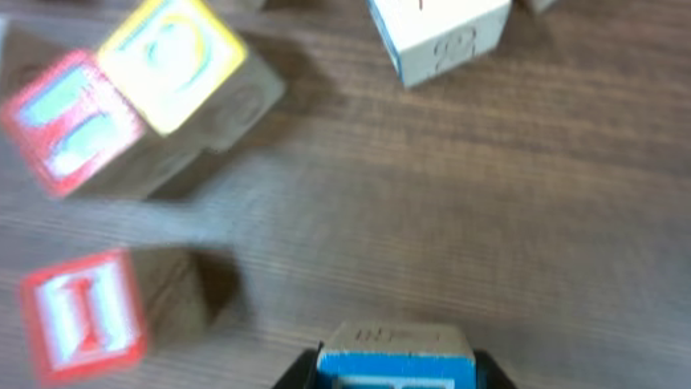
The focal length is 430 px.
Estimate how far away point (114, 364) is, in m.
0.109
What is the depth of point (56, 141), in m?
0.109
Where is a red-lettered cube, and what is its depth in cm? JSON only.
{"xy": [114, 303], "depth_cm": 10.9}
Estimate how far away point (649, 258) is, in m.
0.126
